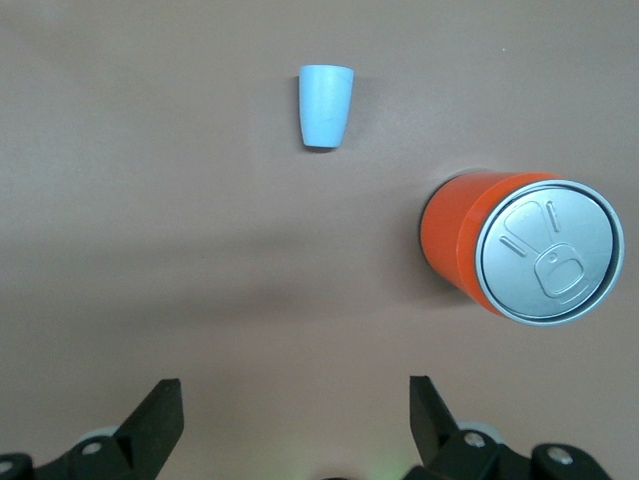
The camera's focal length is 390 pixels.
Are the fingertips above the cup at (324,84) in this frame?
no
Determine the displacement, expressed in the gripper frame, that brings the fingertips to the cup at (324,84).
19 mm to the right, 228 mm up, 384 mm forward
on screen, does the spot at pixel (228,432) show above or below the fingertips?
below
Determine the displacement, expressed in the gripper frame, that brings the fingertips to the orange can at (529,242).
242 mm to the right, 28 mm up, 261 mm forward
